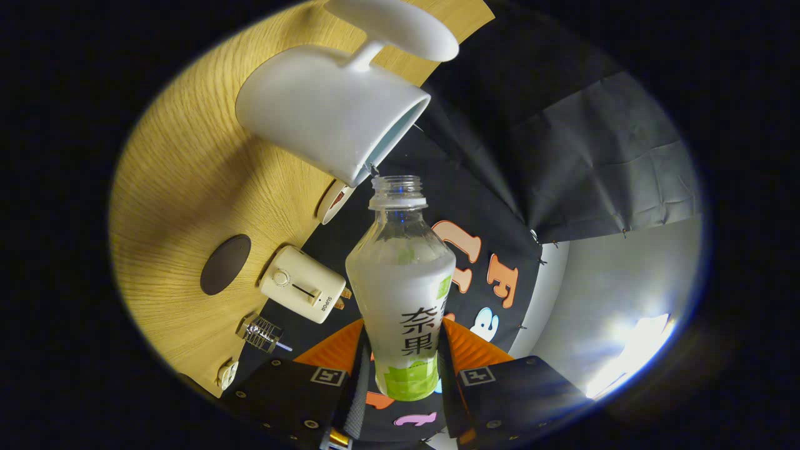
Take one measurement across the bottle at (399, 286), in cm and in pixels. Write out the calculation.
Actual span ≈ 4.7 cm
Edge pixels: (349, 279), (447, 294)
Apparent span = √((447 - 349)² + (294 - 279)²) = 99 px
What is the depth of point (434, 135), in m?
0.800
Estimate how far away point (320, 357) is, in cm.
8.1
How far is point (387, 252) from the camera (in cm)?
8.6
